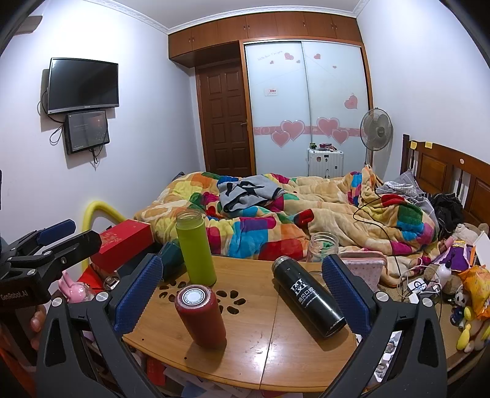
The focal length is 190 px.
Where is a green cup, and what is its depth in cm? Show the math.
Pixel: (196, 248)
Edge pixels: (181, 252), (209, 246)
Size in the image = sqrt((209 - 181)^2 + (252 - 246)^2) = 29 px
Physical size ≈ 6.0 cm
Depth = focal length * physical size / size in the image = 190 * 6.0 / 29 = 39.3 cm
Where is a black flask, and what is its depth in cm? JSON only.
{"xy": [308, 295], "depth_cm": 30.0}
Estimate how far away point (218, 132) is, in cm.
291.3
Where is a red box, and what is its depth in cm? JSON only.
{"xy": [126, 242], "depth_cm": 62.6}
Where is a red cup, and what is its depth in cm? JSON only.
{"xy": [201, 315], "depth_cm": 21.5}
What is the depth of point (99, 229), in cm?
122.3
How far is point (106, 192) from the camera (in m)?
1.31
